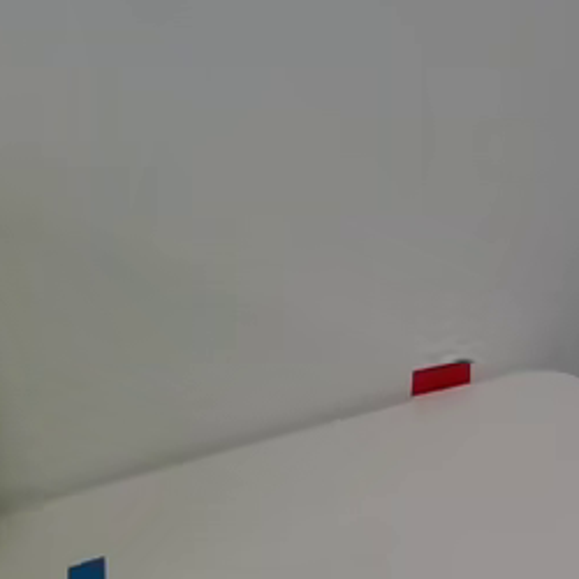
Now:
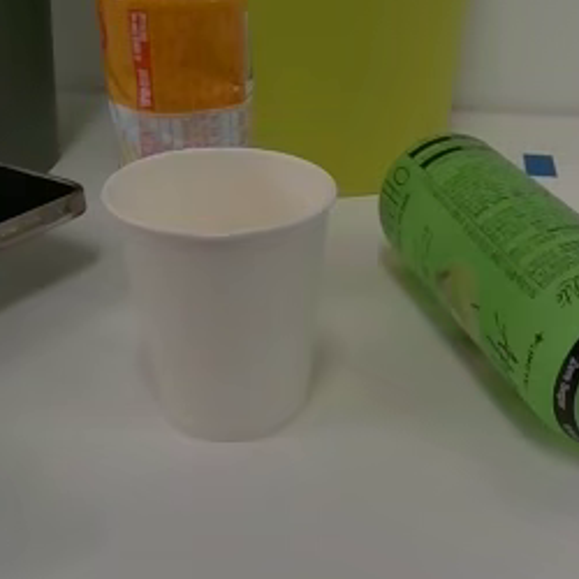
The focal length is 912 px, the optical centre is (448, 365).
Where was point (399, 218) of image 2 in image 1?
out of view
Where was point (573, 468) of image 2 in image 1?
out of view
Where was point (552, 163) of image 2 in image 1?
[103, 572]
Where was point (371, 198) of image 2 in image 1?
out of view
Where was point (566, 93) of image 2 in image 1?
[120, 452]
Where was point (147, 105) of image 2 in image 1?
out of view
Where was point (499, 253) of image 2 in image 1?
out of view
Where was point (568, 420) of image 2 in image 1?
out of view
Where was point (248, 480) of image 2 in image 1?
out of view
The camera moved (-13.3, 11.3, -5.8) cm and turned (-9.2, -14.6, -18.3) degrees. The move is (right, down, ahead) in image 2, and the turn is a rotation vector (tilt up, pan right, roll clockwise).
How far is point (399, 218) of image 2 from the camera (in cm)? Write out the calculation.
In image 1: out of view, so can't triangulate
Depth ~ 38.7 cm
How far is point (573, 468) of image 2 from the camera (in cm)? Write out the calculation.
In image 1: out of view, so can't triangulate
Depth ~ 31.1 cm
